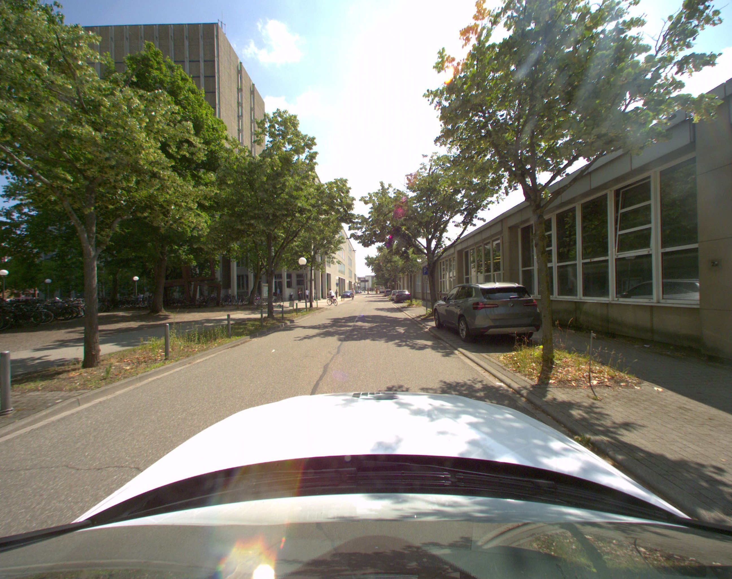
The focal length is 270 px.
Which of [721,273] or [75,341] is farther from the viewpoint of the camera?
[75,341]

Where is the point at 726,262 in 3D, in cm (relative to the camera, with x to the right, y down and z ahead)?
(618, -43, 476)

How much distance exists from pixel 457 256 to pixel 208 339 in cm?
1664

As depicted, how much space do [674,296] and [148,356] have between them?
11862 mm

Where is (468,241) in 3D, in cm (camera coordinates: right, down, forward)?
(620, -291, 1737)

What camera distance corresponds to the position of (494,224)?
13761 mm

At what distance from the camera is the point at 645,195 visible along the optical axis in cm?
681

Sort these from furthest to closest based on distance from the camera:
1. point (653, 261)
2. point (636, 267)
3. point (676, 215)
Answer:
point (636, 267) > point (653, 261) > point (676, 215)

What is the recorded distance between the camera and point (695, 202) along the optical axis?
16.9 feet

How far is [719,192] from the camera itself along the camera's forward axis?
15.8ft

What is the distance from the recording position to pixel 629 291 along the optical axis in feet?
23.5

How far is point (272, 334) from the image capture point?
10.2 m

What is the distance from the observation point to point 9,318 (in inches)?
439

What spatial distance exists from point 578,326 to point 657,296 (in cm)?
251

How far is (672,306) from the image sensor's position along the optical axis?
19.5 ft

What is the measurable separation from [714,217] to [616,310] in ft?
10.1

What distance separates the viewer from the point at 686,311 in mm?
5680

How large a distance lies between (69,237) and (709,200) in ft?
117

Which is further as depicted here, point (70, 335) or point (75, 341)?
point (70, 335)

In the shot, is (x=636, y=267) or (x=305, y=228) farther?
(x=305, y=228)

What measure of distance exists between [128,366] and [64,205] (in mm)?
3426

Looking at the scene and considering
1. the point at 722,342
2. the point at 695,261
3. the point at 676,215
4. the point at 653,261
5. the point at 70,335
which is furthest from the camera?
the point at 70,335

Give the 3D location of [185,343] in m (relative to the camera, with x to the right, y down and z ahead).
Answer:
(-5.28, 1.57, 7.78)
